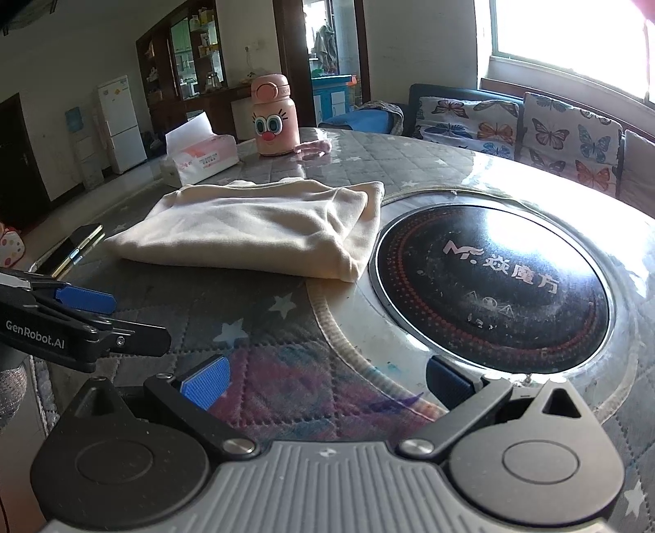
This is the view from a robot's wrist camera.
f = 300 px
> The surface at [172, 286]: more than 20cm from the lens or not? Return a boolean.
True
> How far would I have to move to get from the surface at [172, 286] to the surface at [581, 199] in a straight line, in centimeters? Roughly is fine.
56cm.
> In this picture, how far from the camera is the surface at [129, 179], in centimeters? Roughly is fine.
314cm.
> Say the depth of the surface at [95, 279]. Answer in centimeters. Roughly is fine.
27cm.
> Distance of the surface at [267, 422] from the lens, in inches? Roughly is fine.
6in.
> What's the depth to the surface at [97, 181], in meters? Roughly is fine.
3.30m.
